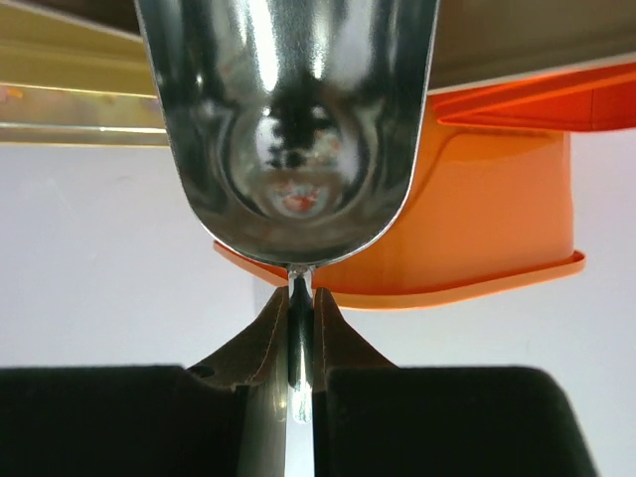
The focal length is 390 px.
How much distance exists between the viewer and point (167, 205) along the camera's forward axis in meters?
0.671

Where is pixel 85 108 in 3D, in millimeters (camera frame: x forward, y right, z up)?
(288, -175, 98)

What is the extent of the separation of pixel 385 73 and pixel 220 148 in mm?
47

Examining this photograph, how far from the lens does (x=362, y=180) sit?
0.111 m

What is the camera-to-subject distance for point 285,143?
0.105m

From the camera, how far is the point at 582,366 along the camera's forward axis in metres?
0.463

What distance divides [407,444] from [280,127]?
8.8 cm

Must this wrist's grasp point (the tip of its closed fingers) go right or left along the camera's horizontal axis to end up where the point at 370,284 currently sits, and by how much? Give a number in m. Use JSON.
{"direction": "right", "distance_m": 0.036}

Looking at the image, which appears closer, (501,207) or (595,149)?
(501,207)

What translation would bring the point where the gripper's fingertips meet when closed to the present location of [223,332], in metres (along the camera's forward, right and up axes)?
(0.631, -0.189, -0.164)

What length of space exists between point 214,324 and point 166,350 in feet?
0.338

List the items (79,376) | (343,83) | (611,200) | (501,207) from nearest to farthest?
(79,376) < (343,83) < (501,207) < (611,200)

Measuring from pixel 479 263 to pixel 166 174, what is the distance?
56.4 centimetres

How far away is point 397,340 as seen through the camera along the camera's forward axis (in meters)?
0.622

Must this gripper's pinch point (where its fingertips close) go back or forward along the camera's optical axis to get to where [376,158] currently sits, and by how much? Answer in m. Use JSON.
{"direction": "back", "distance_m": 0.040}

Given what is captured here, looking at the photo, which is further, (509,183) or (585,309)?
(585,309)

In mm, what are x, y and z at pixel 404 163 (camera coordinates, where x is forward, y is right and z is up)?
(108, 23, 21)

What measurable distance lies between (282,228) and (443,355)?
1.732 feet

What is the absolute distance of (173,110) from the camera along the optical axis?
0.325 feet

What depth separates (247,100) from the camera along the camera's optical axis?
0.100 metres

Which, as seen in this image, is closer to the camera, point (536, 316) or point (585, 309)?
point (585, 309)

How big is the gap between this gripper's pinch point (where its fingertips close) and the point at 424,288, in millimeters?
114

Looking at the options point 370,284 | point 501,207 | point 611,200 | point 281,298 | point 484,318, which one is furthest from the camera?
point 484,318

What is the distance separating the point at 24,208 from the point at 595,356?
0.742 meters

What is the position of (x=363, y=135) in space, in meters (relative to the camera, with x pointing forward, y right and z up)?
(0.106, 0.012, 0.029)

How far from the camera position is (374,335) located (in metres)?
0.646

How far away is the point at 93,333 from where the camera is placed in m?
0.591
